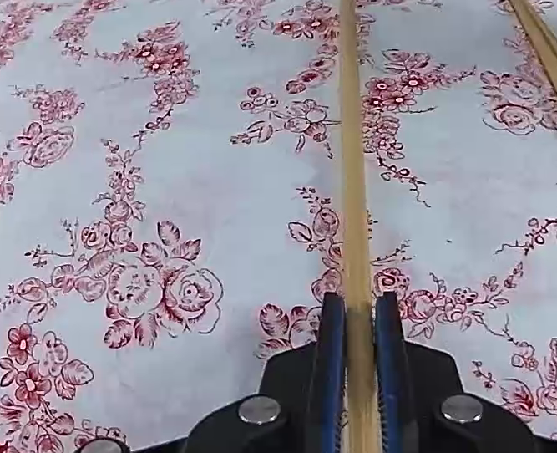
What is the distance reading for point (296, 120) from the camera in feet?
0.56

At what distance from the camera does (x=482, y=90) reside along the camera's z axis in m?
0.18

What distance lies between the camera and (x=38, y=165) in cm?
16.9

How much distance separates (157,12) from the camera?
21.6 cm

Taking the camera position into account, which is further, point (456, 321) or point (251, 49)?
point (251, 49)

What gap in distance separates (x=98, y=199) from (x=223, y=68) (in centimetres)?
7.0

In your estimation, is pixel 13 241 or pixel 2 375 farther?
pixel 13 241

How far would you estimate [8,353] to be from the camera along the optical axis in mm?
130

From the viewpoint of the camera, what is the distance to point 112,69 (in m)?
0.20

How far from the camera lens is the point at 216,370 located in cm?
12.6

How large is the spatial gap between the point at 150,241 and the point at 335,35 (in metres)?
0.11

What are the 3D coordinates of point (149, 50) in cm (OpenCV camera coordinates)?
(-5.6, -7.1, 20.1)

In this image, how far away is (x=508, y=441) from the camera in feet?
0.22

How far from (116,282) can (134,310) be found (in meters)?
0.01

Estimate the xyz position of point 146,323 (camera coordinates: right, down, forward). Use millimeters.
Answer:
(-36, 26, 134)

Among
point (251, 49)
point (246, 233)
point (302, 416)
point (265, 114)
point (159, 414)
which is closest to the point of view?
point (302, 416)

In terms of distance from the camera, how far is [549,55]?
0.591ft

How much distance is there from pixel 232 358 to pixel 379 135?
8.7 cm

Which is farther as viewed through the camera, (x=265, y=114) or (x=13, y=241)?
(x=265, y=114)

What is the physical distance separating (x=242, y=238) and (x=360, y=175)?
1.58 inches

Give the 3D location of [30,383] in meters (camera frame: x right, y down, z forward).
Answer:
(-0.068, 0.043, 0.124)

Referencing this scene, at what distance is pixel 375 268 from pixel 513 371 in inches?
1.84

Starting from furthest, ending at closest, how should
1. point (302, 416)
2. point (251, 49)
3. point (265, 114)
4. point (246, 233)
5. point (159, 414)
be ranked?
point (251, 49), point (265, 114), point (246, 233), point (159, 414), point (302, 416)
